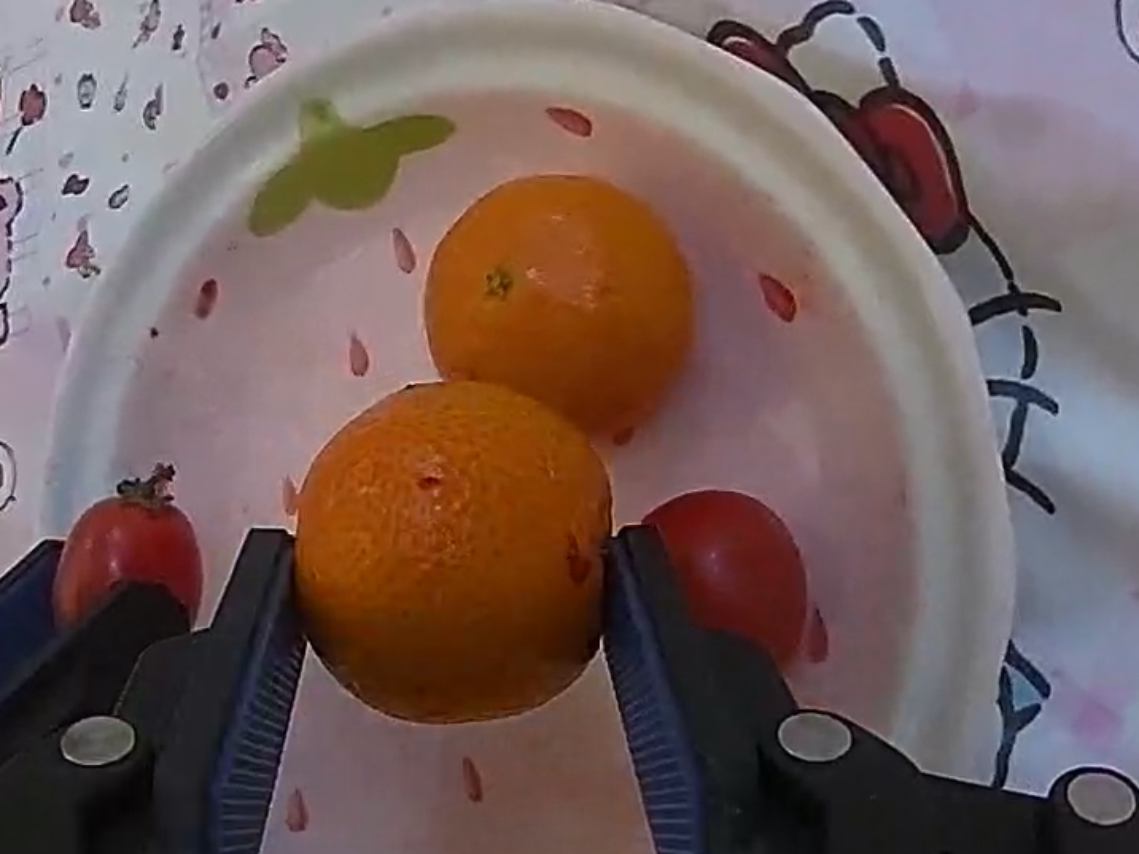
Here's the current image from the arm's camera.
Input: Look at the tomato located at (x=730, y=552): is the orange located at (x=457, y=509) to its left or its right in the photo?
Output: left
Input: Given a 1.8 centimeters finger opening, is the orange located at (x=457, y=509) narrow enough? (yes/no)
Output: no
